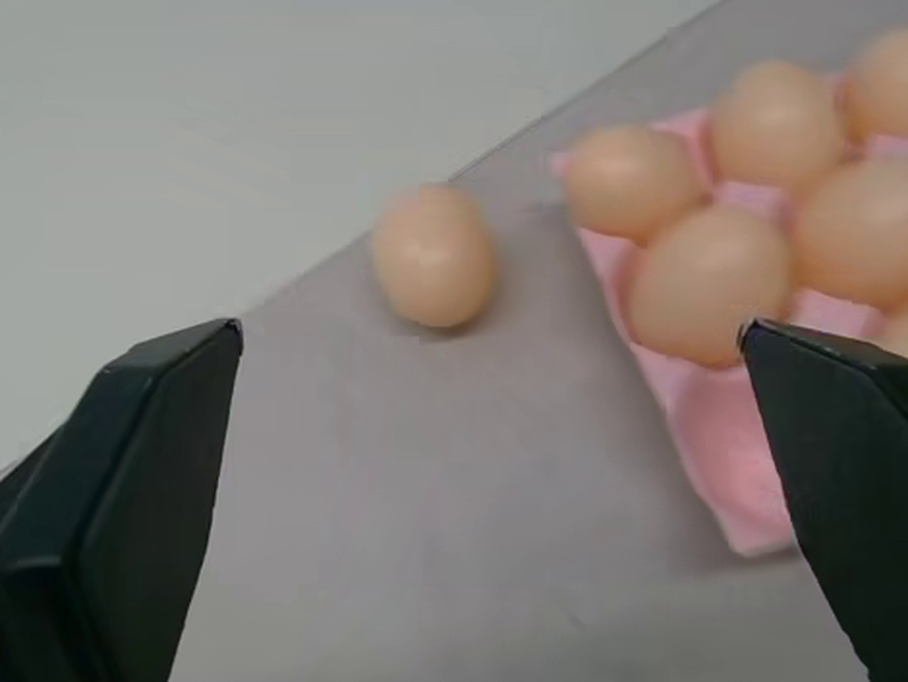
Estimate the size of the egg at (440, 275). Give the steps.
Real size: about 4.5 cm
Endpoints: (412, 189), (458, 327)
Size in the image = sqrt((458 - 412)^2 + (327 - 189)^2) = 145 px
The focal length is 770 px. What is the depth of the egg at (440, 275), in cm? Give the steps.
Depth = focal length * real size / size in the image = 770 * 4.5 / 145 = 23.9 cm
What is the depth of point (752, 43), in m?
0.320
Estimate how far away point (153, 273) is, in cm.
28.5
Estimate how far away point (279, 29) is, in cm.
39.1
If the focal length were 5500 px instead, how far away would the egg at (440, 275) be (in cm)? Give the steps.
Depth = focal length * real size / size in the image = 5500 * 4.5 / 145 = 170.7 cm
